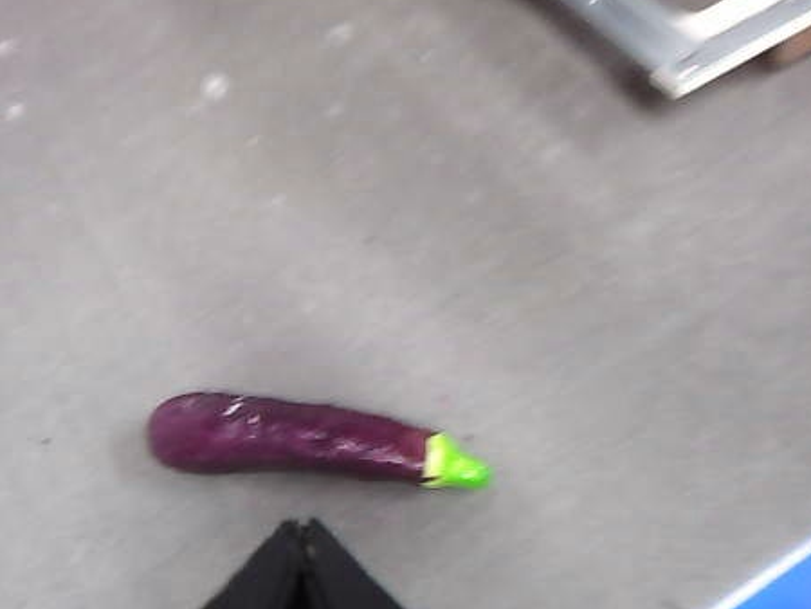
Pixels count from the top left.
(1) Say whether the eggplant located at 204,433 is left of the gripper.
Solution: Yes.
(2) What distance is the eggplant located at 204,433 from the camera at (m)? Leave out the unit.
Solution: 0.393
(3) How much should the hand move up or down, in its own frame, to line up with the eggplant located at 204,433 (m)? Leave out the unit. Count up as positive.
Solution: -0.090
